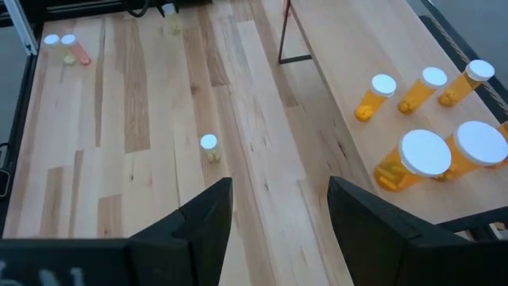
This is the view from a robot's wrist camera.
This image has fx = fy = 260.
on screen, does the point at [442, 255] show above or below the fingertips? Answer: Below
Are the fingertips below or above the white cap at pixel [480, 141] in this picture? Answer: Below
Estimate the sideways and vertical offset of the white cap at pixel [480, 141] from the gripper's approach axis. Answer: Right 201 millimeters; down 27 millimeters
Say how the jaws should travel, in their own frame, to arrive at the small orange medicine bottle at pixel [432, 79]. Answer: Right 183 millimeters; up 24 millimeters; forward 193 millimeters
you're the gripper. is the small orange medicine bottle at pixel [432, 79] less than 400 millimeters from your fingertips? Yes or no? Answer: Yes
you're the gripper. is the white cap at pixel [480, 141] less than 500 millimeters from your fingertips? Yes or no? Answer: Yes
